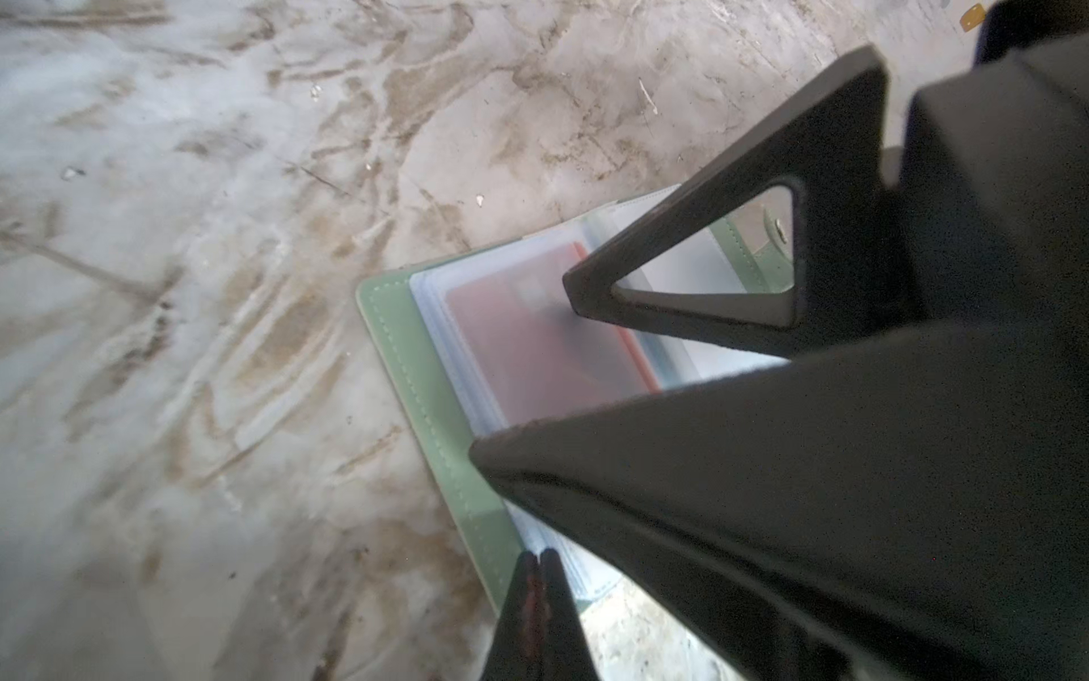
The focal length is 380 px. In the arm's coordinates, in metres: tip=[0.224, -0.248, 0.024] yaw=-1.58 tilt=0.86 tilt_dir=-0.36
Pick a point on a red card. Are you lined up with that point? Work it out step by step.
Red card: at (530, 347)
Going straight down, the gripper lands at: (512, 570)
Error right in the picture ≈ 0.000 m
Error up in the picture ≈ 0.059 m
Picture right, in the arm's axes = (cos(yaw), sin(yaw)) = (cos(-1.58), sin(-1.58)) = (-0.009, -1.000)
Picture up, in the arm's axes = (-sin(yaw), cos(yaw)) = (1.000, -0.009)
Move = error right × picture right + error up × picture up = 0.000 × (-0.009, -1.000) + 0.059 × (1.000, -0.009) = (0.059, -0.001) m
New position = tip + move = (0.224, -0.248) + (0.059, -0.001) = (0.283, -0.249) m
Distance to move = √(0.059² + (-0.001)²) = 0.059 m
Lined up (within 0.02 m)? 0.059 ≥ 0.02, so no
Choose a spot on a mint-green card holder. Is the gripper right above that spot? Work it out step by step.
Mint-green card holder: at (413, 378)
Going straight down, the gripper lands at: (512, 570)
Error right in the picture ≈ -0.032 m
Error up in the picture ≈ 0.049 m
Picture right, in the arm's axes = (cos(yaw), sin(yaw)) = (cos(-1.58), sin(-1.58)) = (-0.009, -1.000)
Picture up, in the arm's axes = (-sin(yaw), cos(yaw)) = (1.000, -0.009)
Move = error right × picture right + error up × picture up = -0.032 × (-0.009, -1.000) + 0.049 × (1.000, -0.009) = (0.049, 0.032) m
New position = tip + move = (0.224, -0.248) + (0.049, 0.032) = (0.273, -0.216) m
Distance to move = √(0.049² + 0.032²) = 0.059 m
Lined up (within 0.02 m)? 0.059 ≥ 0.02, so no
